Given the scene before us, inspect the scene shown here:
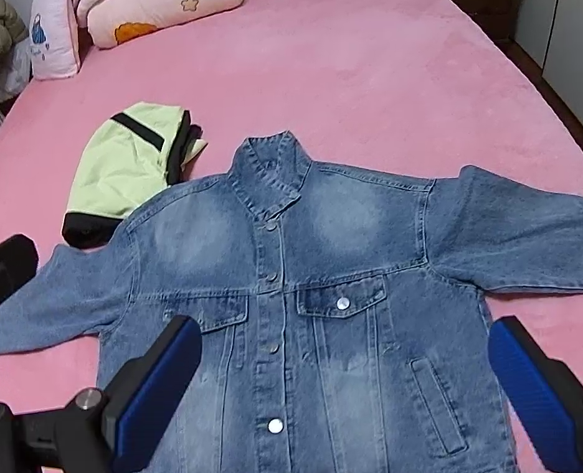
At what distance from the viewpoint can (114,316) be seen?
546 mm

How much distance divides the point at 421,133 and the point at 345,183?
18.8 cm

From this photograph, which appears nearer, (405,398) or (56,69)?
(405,398)

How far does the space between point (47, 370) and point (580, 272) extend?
0.85m

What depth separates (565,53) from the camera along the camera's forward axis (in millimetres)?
1189

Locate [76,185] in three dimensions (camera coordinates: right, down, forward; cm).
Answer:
(-44.2, -9.4, 68.4)

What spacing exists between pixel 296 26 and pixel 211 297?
875 mm

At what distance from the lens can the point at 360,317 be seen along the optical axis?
482 millimetres

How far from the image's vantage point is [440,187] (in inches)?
22.12

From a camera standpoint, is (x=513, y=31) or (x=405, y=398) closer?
(x=405, y=398)

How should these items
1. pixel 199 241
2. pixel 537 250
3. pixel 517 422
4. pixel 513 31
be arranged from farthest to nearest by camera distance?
pixel 513 31 > pixel 199 241 > pixel 537 250 > pixel 517 422

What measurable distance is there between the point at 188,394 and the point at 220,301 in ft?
0.47

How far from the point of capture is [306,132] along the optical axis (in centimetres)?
72.6

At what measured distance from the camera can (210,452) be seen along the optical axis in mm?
403

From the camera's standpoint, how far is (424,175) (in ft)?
1.99

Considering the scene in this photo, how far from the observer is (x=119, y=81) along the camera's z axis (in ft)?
3.48

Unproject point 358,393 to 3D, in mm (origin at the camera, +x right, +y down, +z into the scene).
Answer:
(73, 183, 414)

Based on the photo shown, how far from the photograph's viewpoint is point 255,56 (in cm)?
95.9

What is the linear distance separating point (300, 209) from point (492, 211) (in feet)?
0.97

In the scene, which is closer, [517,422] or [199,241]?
[517,422]

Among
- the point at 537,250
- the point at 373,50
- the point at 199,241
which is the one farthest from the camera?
the point at 373,50

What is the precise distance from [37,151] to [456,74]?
1167 millimetres

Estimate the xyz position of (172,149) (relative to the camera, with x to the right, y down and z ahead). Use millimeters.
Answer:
(-233, -163, 698)
